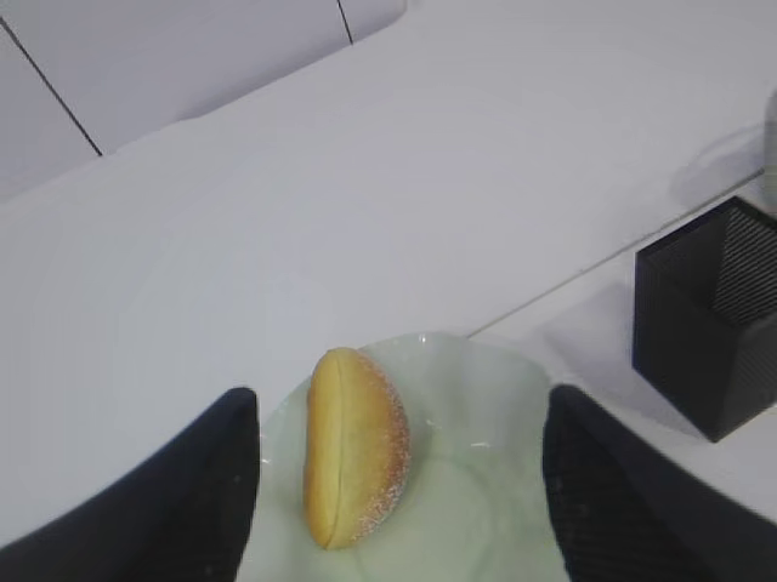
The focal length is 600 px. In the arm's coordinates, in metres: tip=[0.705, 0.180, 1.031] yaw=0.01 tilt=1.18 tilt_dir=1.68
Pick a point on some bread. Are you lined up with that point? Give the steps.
Bread: at (352, 446)
Spot straight below the gripper: below the image
Error right in the image ≈ -0.072 m
Error up in the image ≈ 0.113 m
Image right, in the arm's axes = (cos(yaw), sin(yaw)) = (cos(0.01), sin(0.01)) = (1.000, 0.010)
Image up, in the arm's axes = (-sin(yaw), cos(yaw)) = (-0.010, 1.000)
Move = error right × image right + error up × image up = -0.072 × (1.000, 0.010) + 0.113 × (-0.010, 1.000) = (-0.073, 0.112) m
New position = tip + move = (0.705, 0.180) + (-0.073, 0.112) = (0.632, 0.292) m
Length of the move = √((-0.073)² + 0.112²) = 0.134 m
Lined up (within 0.02 m)? 0.134 ≥ 0.02, so no
